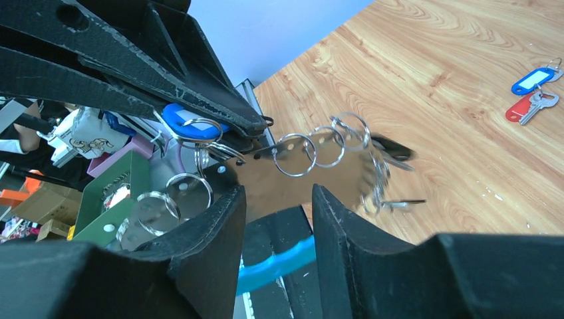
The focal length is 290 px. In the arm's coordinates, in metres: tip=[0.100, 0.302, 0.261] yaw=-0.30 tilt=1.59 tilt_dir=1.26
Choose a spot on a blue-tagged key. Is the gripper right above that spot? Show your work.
Blue-tagged key: at (198, 131)
Spot straight below the gripper: (267, 192)
Error right in the picture ≈ 0.002 m
Error up in the picture ≈ -0.004 m
Picture right, in the arm's axes = (cos(yaw), sin(yaw)) = (cos(-0.30), sin(-0.30)) = (0.955, -0.296)
Picture up, in the arm's axes = (-sin(yaw), cos(yaw)) = (0.296, 0.955)
Move = error right * picture right + error up * picture up = 0.002 * (0.955, -0.296) + (-0.004) * (0.296, 0.955) = (0.001, -0.004) m
New position = tip + move = (0.100, 0.302) + (0.001, -0.004) = (0.101, 0.298) m
Distance to move = sqrt(0.001^2 + (-0.004)^2) = 0.004 m
Lined up (within 0.02 m)? 0.004 < 0.02, so yes
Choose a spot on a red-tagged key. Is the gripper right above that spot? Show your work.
Red-tagged key: at (517, 109)
Spot straight below the gripper: (267, 192)
Error right in the picture ≈ 0.210 m
Error up in the picture ≈ 0.192 m
Picture right, in the arm's axes = (cos(yaw), sin(yaw)) = (cos(-0.30), sin(-0.30)) = (0.955, -0.296)
Picture up, in the arm's axes = (-sin(yaw), cos(yaw)) = (0.296, 0.955)
Move = error right * picture right + error up * picture up = 0.210 * (0.955, -0.296) + 0.192 * (0.296, 0.955) = (0.257, 0.121) m
New position = tip + move = (0.100, 0.302) + (0.257, 0.121) = (0.357, 0.423) m
Distance to move = sqrt(0.257^2 + 0.121^2) = 0.284 m
Lined up (within 0.02 m)? 0.284 >= 0.02, so no
